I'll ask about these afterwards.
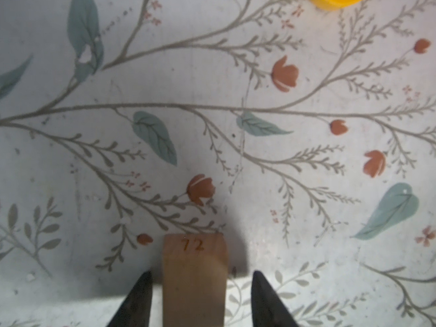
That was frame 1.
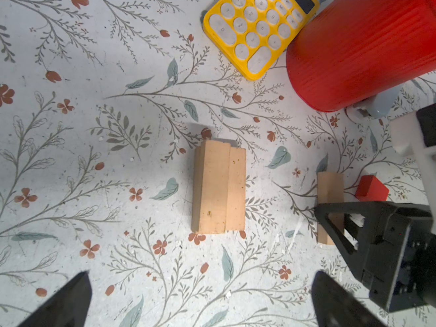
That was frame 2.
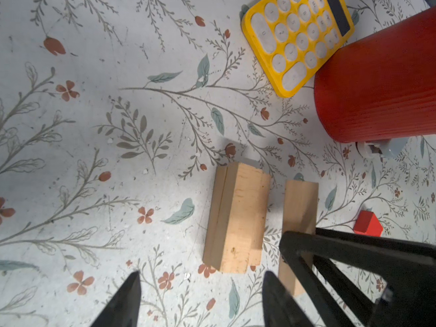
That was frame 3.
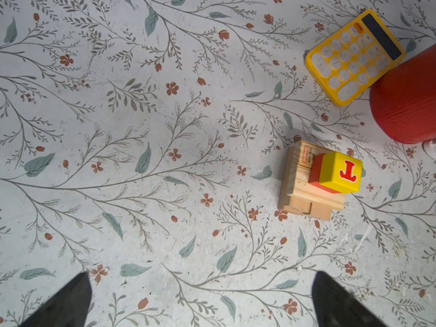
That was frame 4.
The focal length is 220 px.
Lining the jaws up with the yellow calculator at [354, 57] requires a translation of 222 millimeters to the right and 65 millimeters up.
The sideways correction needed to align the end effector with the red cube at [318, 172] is 123 millimeters to the right.
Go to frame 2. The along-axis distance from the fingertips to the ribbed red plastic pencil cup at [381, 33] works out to 137 millimeters.
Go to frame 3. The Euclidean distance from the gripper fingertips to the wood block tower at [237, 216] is 77 millimeters.
